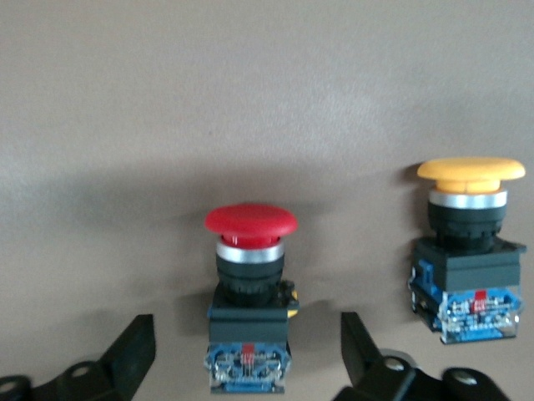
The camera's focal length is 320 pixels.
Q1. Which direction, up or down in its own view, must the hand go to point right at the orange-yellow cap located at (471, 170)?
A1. up

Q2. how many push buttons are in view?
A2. There are two push buttons in view.

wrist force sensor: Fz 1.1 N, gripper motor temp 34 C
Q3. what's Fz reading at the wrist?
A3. Fz is reading 1.1 N.

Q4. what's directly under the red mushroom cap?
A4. A silver metal ring is right under the red cap, with a black collar below it.

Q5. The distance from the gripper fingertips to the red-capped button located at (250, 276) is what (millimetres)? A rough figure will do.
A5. ~46 mm

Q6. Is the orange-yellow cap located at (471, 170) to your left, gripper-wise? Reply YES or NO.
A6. NO

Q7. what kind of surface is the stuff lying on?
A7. plain greyish-beige surface

